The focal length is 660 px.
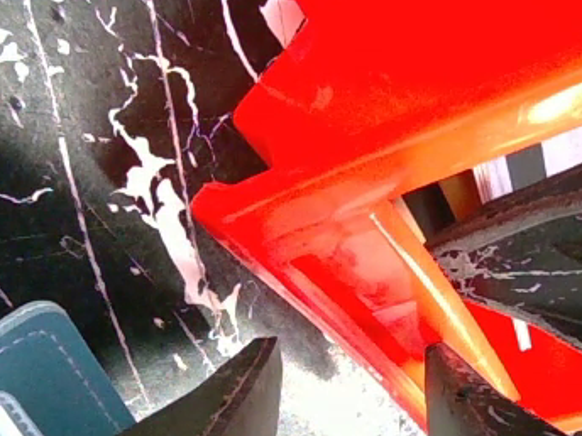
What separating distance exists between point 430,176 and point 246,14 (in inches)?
2.41

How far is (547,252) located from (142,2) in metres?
0.088

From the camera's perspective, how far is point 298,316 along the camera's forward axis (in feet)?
0.555

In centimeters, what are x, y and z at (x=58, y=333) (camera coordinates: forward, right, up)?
(10.9, -3.7, -1.9)

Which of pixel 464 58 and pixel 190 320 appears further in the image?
pixel 190 320

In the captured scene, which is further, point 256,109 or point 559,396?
point 559,396

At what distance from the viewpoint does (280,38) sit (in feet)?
0.477

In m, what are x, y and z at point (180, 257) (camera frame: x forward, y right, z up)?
(0.141, -0.023, -0.009)

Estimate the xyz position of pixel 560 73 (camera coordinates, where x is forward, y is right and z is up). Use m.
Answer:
(0.086, 0.036, 0.019)

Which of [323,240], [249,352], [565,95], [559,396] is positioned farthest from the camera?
[559,396]

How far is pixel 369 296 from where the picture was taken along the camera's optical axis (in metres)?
0.123

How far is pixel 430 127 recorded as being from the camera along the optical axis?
93 millimetres

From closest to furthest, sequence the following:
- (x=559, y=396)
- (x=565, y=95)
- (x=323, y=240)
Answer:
(x=565, y=95), (x=323, y=240), (x=559, y=396)

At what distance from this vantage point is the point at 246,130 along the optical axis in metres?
0.136

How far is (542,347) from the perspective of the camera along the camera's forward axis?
0.171 m

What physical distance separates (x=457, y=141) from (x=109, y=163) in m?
0.066

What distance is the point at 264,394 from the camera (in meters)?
0.120

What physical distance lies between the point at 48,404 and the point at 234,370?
0.101 feet

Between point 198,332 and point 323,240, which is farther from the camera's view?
point 198,332

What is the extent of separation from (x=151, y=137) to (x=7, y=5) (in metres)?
0.033

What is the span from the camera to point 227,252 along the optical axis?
149 mm

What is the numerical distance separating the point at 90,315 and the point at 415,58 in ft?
0.254

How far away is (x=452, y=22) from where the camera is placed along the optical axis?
0.354 ft
